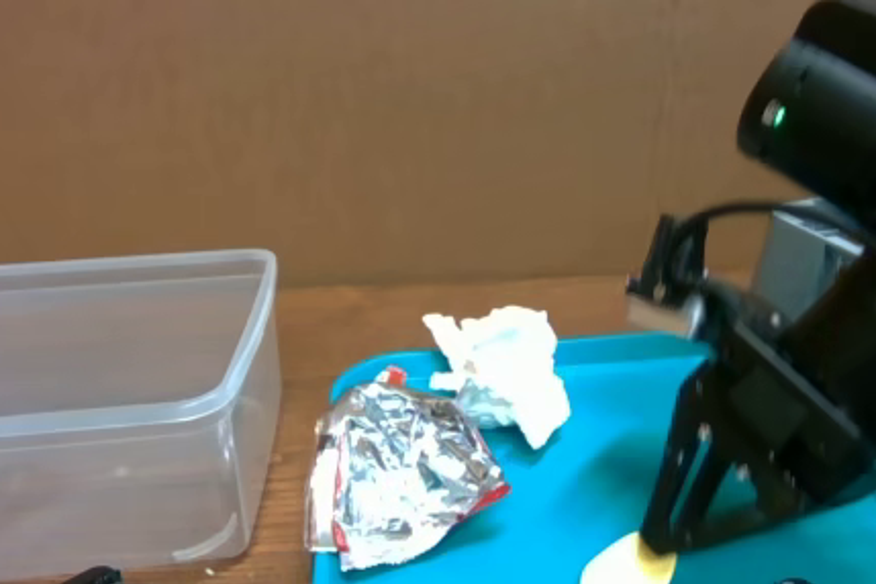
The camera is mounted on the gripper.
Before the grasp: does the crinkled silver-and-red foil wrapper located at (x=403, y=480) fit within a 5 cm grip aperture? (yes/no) no
